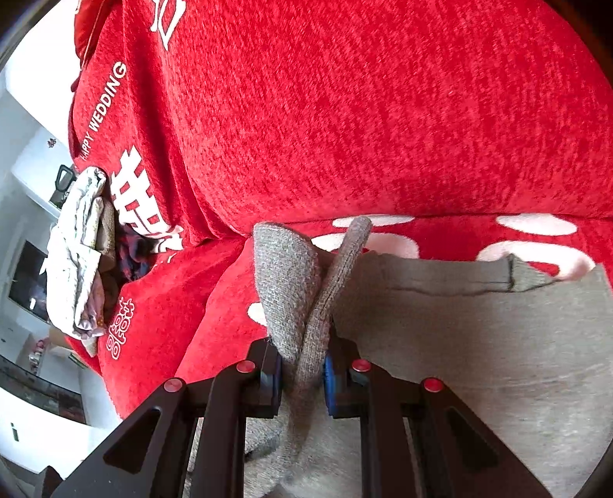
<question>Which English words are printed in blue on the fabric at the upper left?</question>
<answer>The lettering is white, not blue.</answer>
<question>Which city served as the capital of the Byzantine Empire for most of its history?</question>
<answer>Constantinople served as the capital of the Byzantine Empire for most of its history.</answer>
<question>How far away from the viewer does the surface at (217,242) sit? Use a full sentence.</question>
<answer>Looking through the camera, the surface at (217,242) is about 45.4 cm away.</answer>
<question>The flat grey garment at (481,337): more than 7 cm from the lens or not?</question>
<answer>Yes</answer>
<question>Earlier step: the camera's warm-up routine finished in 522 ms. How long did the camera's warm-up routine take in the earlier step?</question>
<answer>The camera's warm-up routine took 522 ms.</answer>
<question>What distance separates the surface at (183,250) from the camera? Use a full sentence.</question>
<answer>The estimated depth of the surface at (183,250) from the camera is 47.3 cm.</answer>
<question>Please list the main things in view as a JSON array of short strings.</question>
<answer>["black gripper fingers", "grey garment", "red patterned bedding", "pile of crumpled clothes"]</answer>
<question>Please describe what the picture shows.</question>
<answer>A black two-fingered gripper pinches a fold of a grey garment lying on red patterned bedding, with a pile of clothes to the left.</answer>
